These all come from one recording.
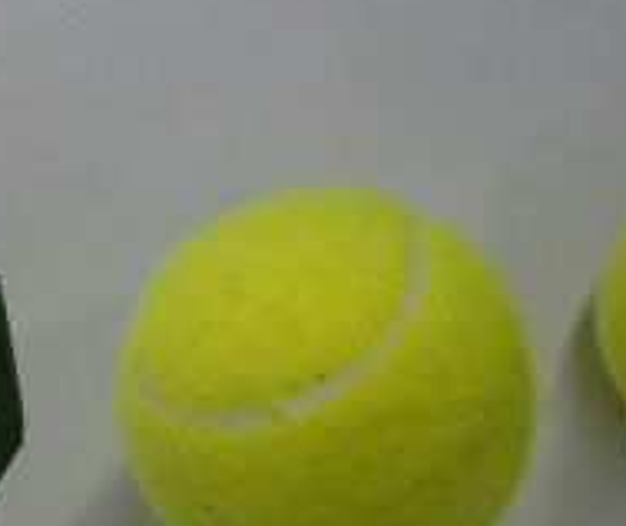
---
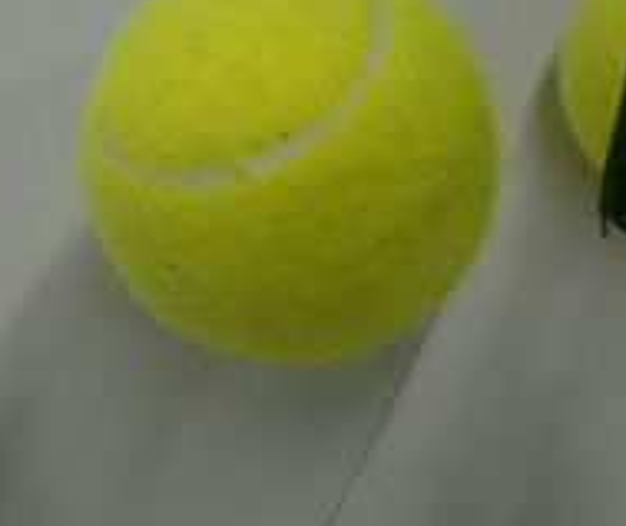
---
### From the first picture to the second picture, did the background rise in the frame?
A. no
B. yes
B. yes

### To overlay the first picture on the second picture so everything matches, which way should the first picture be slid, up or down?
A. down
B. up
B. up

